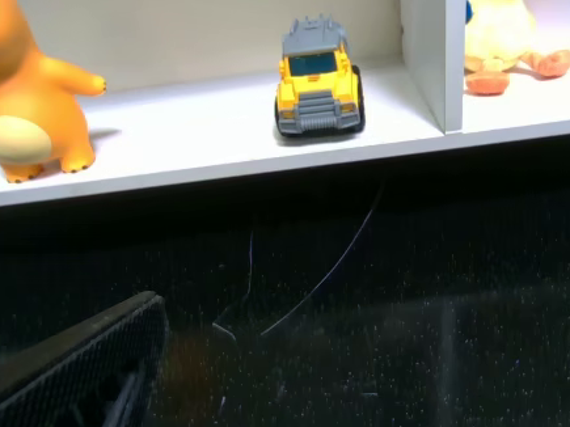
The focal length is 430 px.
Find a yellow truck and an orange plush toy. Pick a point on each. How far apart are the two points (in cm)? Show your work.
Yellow truck: at (319, 104), depth: about 28.4 cm
Orange plush toy: at (13, 87), depth: about 27.8 cm
Difference across the image: about 20.2 cm
Depth difference = 28.4 - 27.8 = 0.6 cm
Distance = sqrt(difference across the image^2 + depth difference^2) = sqrt(20.2^2 + 0.6^2) = 20.2 cm
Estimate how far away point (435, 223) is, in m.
0.371
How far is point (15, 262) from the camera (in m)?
0.390
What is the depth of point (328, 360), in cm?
26.8
